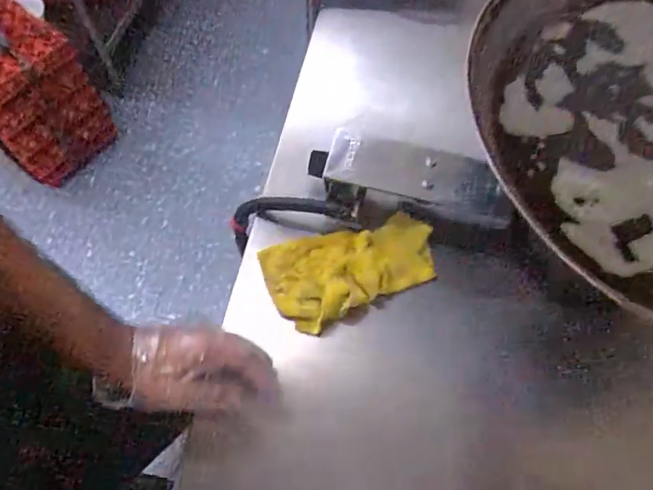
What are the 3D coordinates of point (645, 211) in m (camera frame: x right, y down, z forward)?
(0.282, -0.029, 0.454)

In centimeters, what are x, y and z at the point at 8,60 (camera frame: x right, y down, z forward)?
(-82.2, -47.9, 132.5)

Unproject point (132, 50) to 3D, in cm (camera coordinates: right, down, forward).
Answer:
(-61.5, -61.6, 161.9)

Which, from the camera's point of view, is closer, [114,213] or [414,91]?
[414,91]

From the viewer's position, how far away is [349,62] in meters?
1.063

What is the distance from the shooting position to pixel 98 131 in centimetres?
161.7

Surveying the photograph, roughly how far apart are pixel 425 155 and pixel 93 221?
119.8 centimetres

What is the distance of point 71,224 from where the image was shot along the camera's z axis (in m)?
1.528

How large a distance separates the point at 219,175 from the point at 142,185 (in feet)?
0.766

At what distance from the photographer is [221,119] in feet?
5.611

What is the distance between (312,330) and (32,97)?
1.232 m

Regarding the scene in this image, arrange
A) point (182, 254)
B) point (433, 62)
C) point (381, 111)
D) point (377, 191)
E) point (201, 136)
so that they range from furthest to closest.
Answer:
1. point (201, 136)
2. point (182, 254)
3. point (381, 111)
4. point (433, 62)
5. point (377, 191)

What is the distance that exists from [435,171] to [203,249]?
1.013 metres

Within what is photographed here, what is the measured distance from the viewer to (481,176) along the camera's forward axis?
631mm

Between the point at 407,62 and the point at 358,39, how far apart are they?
10.5 cm

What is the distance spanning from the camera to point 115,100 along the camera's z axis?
1.643 metres

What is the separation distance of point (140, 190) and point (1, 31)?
21.25 inches

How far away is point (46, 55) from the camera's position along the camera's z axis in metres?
1.353

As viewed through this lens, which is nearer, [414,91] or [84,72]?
[414,91]

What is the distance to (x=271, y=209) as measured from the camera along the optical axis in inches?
27.33

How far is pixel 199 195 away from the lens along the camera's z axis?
160.2 cm

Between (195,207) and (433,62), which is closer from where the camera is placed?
(433,62)

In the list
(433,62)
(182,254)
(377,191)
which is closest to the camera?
(377,191)
